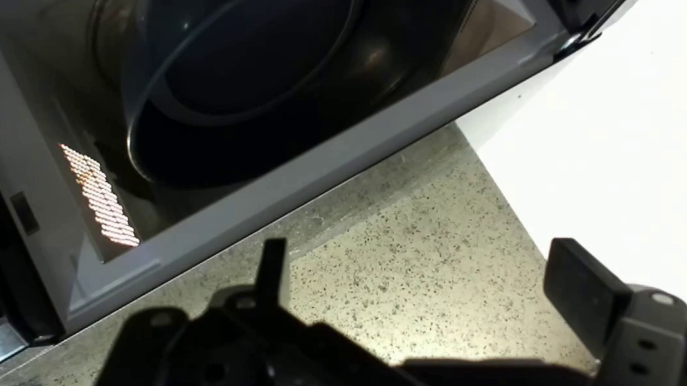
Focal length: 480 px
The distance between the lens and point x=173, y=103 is 409 mm.
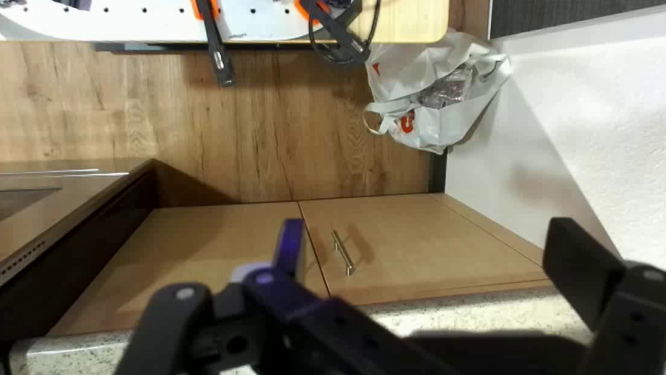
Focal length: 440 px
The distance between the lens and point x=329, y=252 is 1006 mm.
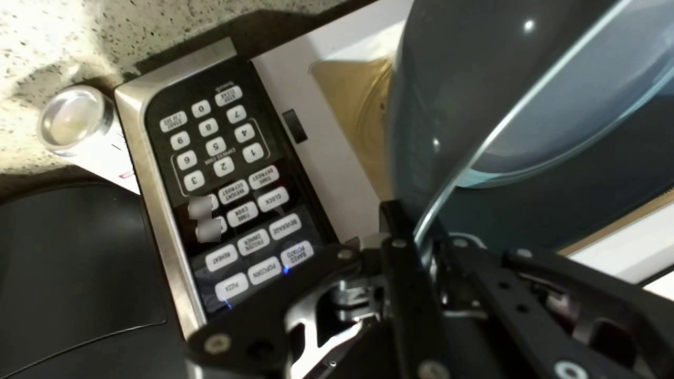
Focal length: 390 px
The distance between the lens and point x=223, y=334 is 87 mm.
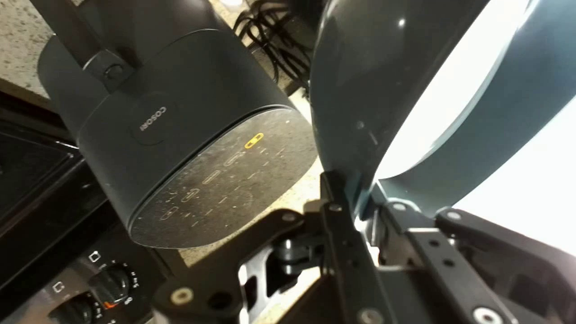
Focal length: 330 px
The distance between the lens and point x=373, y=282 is 80 mm.
